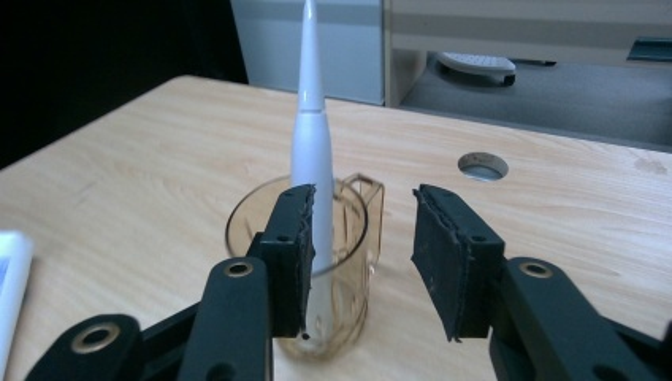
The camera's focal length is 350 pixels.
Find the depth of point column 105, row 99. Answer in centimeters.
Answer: 127.8 centimetres.
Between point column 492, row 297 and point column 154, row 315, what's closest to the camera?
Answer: Point column 492, row 297.
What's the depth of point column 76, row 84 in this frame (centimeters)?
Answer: 118.4 centimetres.
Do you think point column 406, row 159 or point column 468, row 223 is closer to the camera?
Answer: Point column 468, row 223.
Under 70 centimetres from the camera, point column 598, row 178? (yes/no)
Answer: Yes.
